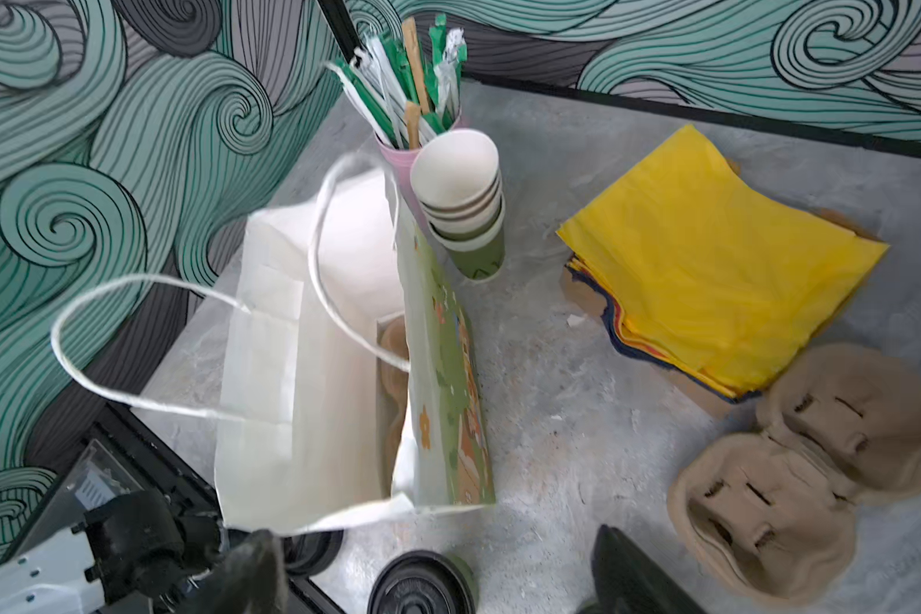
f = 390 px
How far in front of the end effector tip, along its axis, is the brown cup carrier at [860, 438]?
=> Around 7.7 inches.
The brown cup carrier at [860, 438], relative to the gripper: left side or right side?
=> Right.
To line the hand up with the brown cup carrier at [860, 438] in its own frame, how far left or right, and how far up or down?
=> 14.3 inches to the right, 5.4 inches down.
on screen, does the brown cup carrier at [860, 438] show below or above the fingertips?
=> Above.
